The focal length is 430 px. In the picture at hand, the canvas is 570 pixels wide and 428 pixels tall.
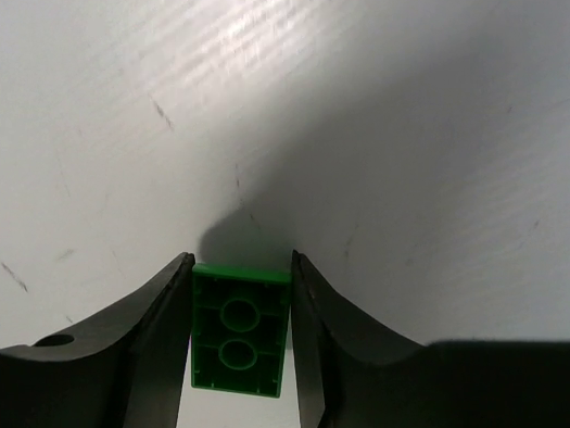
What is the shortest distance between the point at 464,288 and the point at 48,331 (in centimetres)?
17.6

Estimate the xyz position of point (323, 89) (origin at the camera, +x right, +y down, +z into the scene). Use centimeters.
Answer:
(1.1, -3.6, 12.4)

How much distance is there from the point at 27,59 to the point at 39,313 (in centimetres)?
11.1

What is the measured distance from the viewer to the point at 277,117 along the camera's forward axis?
0.425 ft

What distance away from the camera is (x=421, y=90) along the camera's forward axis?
0.394 feet

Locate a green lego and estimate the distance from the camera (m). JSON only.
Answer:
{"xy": [238, 329], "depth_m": 0.136}

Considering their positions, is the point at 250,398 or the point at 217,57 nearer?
the point at 217,57

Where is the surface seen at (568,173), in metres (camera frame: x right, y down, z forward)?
(0.080, -0.012, 0.124)

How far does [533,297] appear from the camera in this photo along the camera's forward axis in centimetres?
14.3

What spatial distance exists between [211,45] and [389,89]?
0.173 ft

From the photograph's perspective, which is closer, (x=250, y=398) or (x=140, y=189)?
(x=140, y=189)

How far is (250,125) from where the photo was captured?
132 mm

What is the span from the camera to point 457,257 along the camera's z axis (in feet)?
0.463

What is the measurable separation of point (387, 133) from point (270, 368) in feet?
0.291

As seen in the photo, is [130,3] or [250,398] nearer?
[130,3]

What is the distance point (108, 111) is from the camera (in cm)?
13.6

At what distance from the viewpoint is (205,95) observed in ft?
0.425

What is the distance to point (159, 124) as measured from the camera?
136 mm
